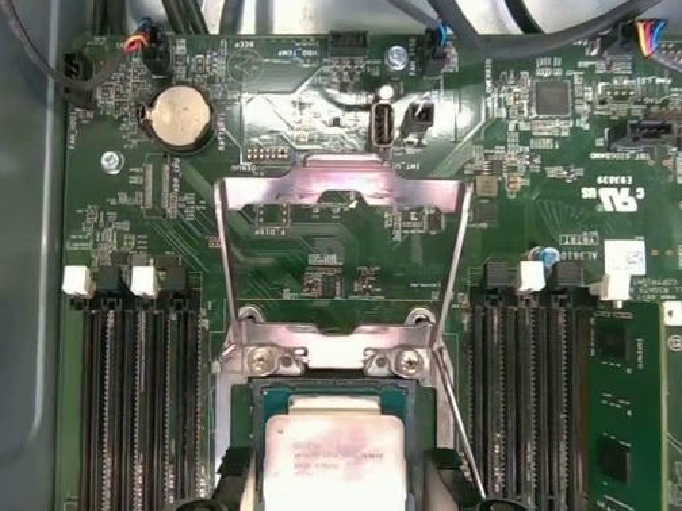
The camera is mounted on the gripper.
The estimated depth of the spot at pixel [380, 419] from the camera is 16.4 cm.
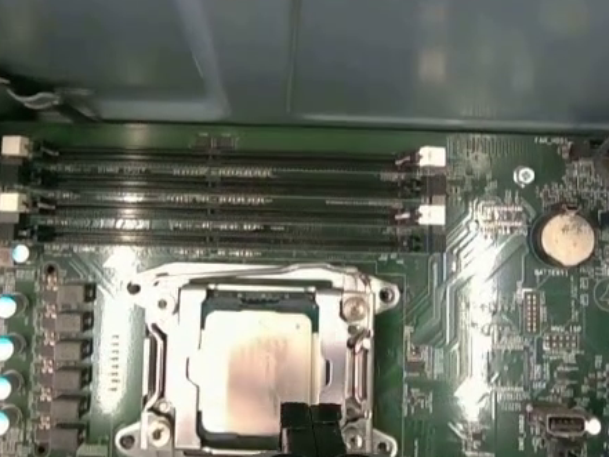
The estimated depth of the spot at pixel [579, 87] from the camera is 16.7 cm.
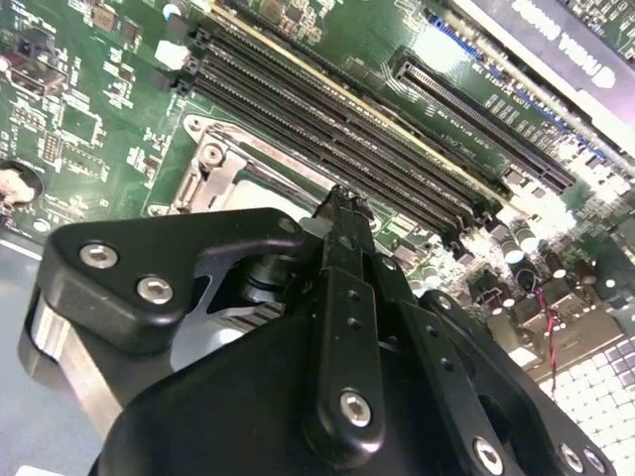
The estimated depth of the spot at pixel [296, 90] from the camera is 15.5 cm.
